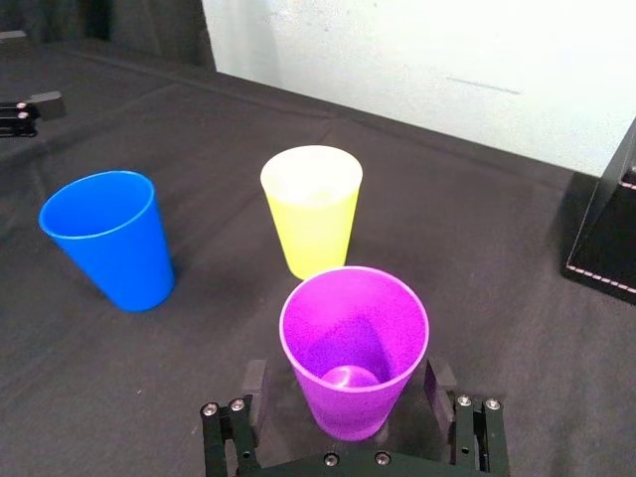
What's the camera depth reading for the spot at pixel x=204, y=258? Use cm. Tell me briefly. Looks like 31.0 cm.
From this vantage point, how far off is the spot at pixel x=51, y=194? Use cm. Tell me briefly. 37.6 cm, roughly.
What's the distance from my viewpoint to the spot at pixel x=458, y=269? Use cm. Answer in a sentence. The depth is 29.6 cm.
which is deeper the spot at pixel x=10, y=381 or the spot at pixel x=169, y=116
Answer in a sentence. The spot at pixel x=169, y=116 is more distant.
